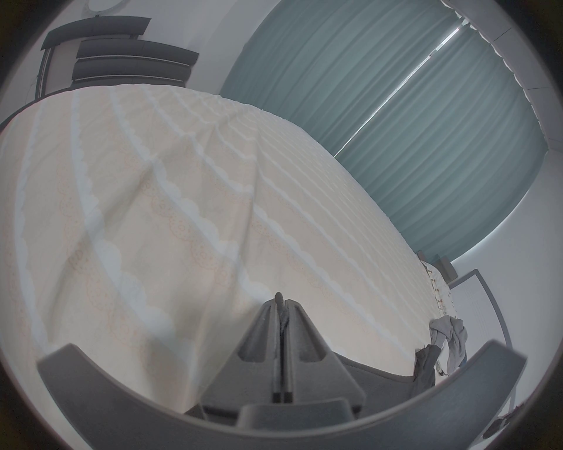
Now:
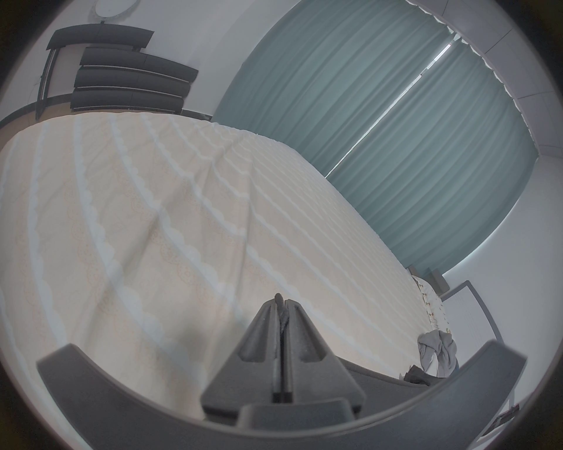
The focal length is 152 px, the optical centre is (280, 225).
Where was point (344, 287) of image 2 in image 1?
[360, 260]
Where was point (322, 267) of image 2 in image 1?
[336, 237]
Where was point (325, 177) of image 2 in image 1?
[334, 156]
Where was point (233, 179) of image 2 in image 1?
[238, 143]
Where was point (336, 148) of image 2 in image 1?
[344, 128]
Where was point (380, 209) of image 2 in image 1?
[390, 191]
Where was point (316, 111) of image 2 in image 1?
[323, 90]
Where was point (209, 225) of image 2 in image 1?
[211, 181]
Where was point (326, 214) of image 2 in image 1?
[337, 188]
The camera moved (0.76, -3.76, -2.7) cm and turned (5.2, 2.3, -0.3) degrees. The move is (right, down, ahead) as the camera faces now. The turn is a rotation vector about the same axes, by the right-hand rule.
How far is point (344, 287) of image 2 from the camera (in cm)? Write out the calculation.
In image 1: (360, 260)
Lens distortion: too large to triangulate
Estimated depth ≈ 29.6 cm
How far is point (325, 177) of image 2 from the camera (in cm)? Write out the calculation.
In image 1: (334, 156)
Lens distortion: small
Corrected for the turn = (334, 156) rotated by (-5.2, -2.3, 0.3) degrees = (326, 173)
Disparity in y = 173 - 177 = -4 px, too small to triangulate
Estimated depth ≈ 137.5 cm
